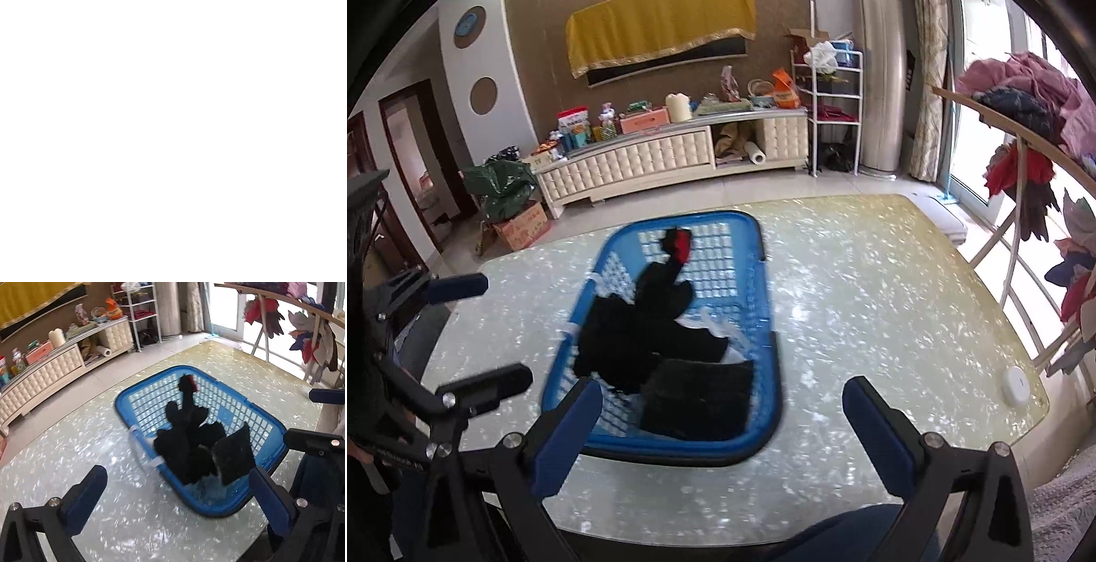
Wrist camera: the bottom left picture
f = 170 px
Operator: If you measured from the camera, would the spot at (253, 504) or the blue basket at (270, 422) be closer? Format: JSON
Robot: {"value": "blue basket at (270, 422)"}
Operator: Does the pearly worktop at (125, 529) fall at a range of less than 0.1m from the camera? Format: JSON
Robot: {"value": false}
Operator: From where the camera is, is the spot at (44, 473) the more distant one compared to the spot at (79, 296)? Format: JSON
Robot: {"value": false}
Operator: Please give distance of the blue basket at (270, 422) from the spot at (253, 504). Report lengths in m. Format: JSON
Robot: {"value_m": 0.159}
Operator: Estimate how far from the lens the spot at (147, 462) is. Report lengths in m. Format: JSON
Robot: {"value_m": 0.350}
Operator: Need depth of the spot at (185, 422) from the camera. Report lengths in m. Format: JSON
Robot: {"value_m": 0.236}
Operator: What's the depth of the spot at (233, 499) in this frame? Report lengths in m. Format: JSON
Robot: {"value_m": 0.162}
Operator: Straight-line distance, the pearly worktop at (125, 529) to the spot at (185, 422)? Report lengths in m. Format: JSON
Robot: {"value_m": 0.226}
